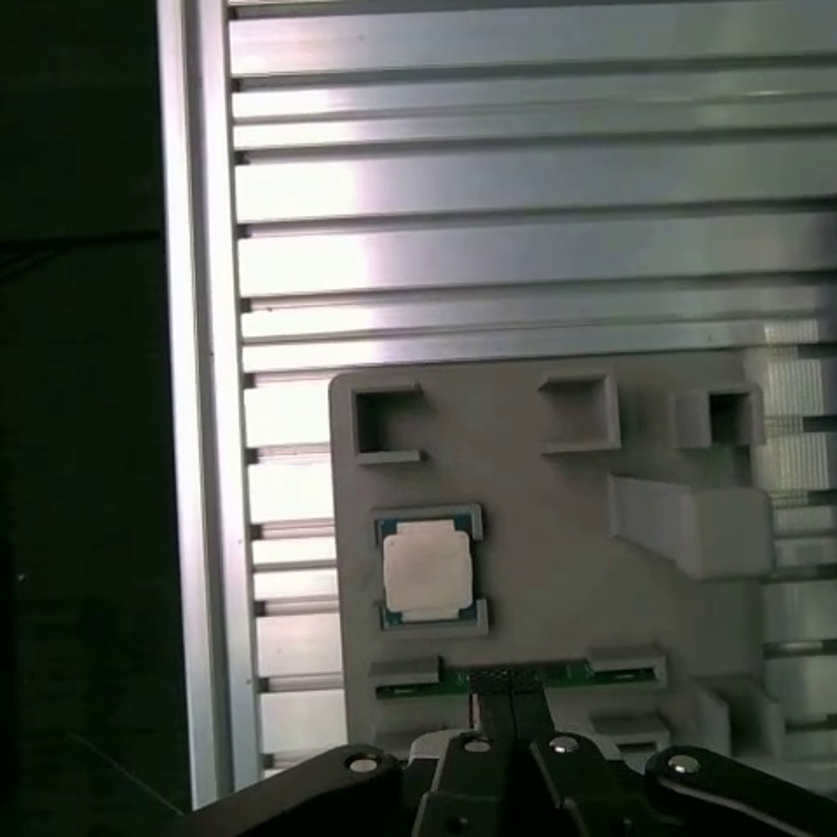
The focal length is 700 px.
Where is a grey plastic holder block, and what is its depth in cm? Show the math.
Pixel: (714, 532)
Opposite edges: (687, 575), (694, 488)
Size in pixels = √((694 - 687)² + (575 - 488)²) = 87 px
True size ≈ 2.9 cm
Depth = focal length × true size / size in pixels = 700 × 2.9 / 87 = 23.3 cm
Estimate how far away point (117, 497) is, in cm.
119.5
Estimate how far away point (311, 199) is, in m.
0.369
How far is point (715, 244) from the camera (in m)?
0.372
